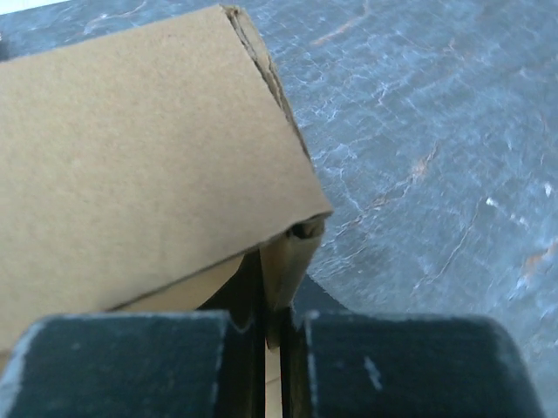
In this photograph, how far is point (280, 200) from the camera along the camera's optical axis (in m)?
0.065

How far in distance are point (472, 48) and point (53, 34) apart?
0.425 meters

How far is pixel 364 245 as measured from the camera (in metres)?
0.239

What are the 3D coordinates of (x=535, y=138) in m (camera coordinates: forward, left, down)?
(0.278, -0.213, -0.058)

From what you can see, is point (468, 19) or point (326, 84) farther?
point (468, 19)

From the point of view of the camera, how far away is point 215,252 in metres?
0.066

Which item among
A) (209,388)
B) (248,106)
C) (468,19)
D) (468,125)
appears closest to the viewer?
(209,388)

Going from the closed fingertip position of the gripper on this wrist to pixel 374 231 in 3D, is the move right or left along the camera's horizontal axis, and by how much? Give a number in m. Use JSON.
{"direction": "right", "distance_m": 0.071}

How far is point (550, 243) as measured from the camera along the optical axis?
23.7 cm

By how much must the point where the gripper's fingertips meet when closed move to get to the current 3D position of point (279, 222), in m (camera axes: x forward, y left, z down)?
(-0.084, -0.003, -0.016)

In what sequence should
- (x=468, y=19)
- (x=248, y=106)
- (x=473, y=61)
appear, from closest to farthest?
1. (x=248, y=106)
2. (x=473, y=61)
3. (x=468, y=19)

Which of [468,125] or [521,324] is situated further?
[468,125]

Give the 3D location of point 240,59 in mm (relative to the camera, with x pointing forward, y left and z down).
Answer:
(75, 8, -33)

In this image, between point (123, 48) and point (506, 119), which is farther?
point (506, 119)

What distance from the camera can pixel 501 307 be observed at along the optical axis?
0.217m

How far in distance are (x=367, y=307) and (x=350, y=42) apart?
0.259m

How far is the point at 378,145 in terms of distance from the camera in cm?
27.8

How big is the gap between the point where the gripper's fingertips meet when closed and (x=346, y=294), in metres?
0.095

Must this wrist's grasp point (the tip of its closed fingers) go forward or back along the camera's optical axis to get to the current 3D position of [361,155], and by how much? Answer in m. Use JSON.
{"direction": "forward", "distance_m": 0.124}

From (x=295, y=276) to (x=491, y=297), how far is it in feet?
0.654

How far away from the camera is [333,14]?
35.8cm

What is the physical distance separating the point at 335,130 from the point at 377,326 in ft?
0.877

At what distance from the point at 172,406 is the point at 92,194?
5.3cm

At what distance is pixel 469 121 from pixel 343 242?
160 millimetres

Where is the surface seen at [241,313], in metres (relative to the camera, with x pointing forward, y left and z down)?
(0.077, 0.008, 0.024)

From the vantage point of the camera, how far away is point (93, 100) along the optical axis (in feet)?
0.241

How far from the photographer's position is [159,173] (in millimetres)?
69
